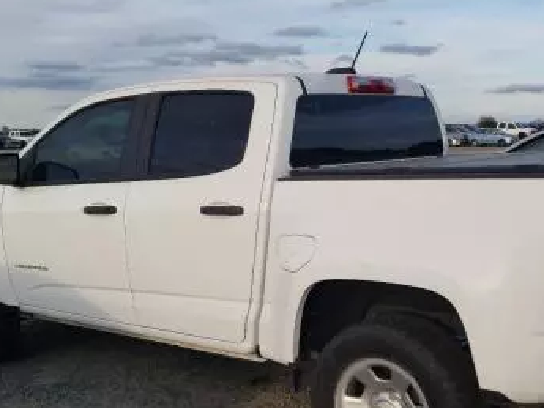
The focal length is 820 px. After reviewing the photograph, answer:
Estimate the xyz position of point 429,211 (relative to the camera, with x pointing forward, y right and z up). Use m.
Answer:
(3.27, 0.63, -0.03)

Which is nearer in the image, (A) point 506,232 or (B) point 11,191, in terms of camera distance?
(A) point 506,232

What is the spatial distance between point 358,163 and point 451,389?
167cm

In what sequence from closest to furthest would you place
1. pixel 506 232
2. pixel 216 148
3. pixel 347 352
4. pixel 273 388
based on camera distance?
pixel 506 232 < pixel 347 352 < pixel 216 148 < pixel 273 388

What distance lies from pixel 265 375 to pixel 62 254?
1.50 m

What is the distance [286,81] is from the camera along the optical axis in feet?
13.9

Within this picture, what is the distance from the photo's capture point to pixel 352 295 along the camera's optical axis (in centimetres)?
383

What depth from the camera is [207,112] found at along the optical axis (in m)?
4.45

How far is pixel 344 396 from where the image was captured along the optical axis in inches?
145

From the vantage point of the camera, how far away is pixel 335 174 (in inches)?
144

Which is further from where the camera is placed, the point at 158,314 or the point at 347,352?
the point at 158,314

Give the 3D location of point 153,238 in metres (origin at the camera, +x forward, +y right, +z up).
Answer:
(4.46, -0.63, -0.19)

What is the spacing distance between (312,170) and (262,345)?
896mm

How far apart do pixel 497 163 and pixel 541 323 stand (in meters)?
0.76

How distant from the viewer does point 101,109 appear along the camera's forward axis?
199 inches

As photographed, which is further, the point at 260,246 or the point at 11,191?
the point at 11,191

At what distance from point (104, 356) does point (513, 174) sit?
12.7ft

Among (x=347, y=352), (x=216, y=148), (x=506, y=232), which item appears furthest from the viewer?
(x=216, y=148)

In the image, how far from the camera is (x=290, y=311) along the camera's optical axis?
3837mm

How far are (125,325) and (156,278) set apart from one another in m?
0.48

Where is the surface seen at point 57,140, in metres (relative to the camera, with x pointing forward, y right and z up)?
(5.30, -1.32, 0.39)

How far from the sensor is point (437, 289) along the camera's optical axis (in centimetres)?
324

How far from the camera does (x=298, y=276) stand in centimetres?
377
